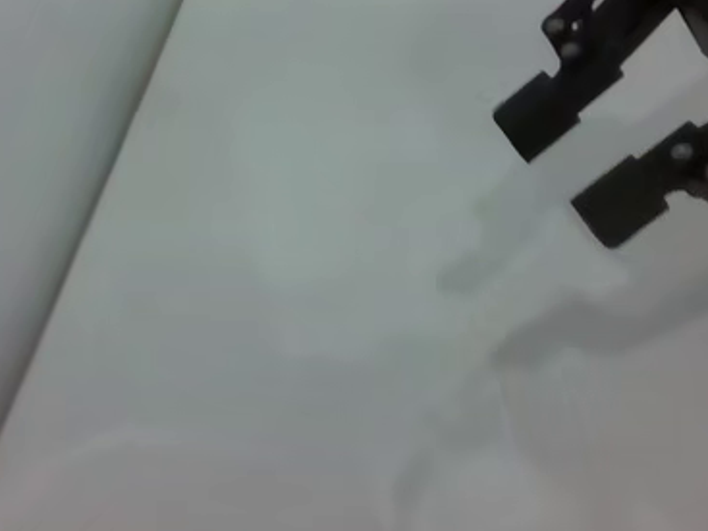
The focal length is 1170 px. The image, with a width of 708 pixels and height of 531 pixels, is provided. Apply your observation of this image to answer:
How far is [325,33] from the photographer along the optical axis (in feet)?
1.605

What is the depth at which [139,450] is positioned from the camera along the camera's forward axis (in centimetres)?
41.2

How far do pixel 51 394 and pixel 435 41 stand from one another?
0.668ft

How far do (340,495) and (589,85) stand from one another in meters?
0.165

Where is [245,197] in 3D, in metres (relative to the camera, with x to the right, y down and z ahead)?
(-0.042, -0.026, 0.457)

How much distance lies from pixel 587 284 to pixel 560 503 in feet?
0.244

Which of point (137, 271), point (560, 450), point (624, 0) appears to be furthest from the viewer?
point (137, 271)

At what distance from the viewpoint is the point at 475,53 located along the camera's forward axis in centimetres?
46.1

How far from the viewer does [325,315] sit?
0.420 meters

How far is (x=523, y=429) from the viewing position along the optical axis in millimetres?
380

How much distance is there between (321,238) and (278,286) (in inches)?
0.96

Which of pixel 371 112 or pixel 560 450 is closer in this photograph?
pixel 560 450

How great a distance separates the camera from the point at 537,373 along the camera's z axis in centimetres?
38.8

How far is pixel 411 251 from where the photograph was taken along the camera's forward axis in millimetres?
424

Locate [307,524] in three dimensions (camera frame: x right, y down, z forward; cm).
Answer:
(-1.5, 8.3, 38.2)

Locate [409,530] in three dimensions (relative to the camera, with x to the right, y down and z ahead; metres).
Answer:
(0.017, 0.082, 0.373)

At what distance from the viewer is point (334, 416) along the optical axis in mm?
399

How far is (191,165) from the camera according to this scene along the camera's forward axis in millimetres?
473

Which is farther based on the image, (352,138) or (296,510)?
(352,138)

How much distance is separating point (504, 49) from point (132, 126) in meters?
0.159

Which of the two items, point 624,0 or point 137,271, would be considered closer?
point 624,0

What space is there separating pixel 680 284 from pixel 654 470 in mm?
63

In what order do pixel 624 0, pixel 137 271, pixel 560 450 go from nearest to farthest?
pixel 624 0 → pixel 560 450 → pixel 137 271
